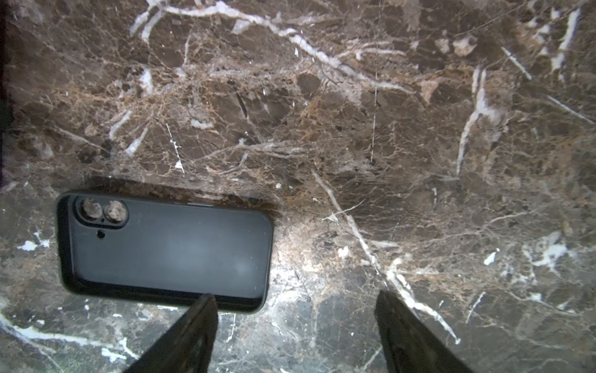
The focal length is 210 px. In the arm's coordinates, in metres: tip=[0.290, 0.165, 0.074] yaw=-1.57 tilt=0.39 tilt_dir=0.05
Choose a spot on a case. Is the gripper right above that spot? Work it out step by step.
Case: at (168, 252)
Going straight down, the gripper lands at: (297, 249)
Offset right in the picture ≈ -0.098 m
Offset up in the picture ≈ -0.001 m
Picture right, in the arm's axes = (cos(yaw), sin(yaw)) = (cos(-1.57), sin(-1.57)) = (0.001, -1.000)
Picture up, in the arm's axes = (-sin(yaw), cos(yaw)) = (1.000, 0.001)
Move = offset right × picture right + offset up × picture up = -0.098 × (0.001, -1.000) + (-0.001) × (1.000, 0.001) = (-0.001, 0.098) m
Target = tip + move = (0.290, 0.165) + (-0.001, 0.098) = (0.289, 0.263) m
Distance to move = √((-0.001)² + 0.098²) = 0.098 m
Lined up (within 0.02 m)? 0.098 ≥ 0.02, so no
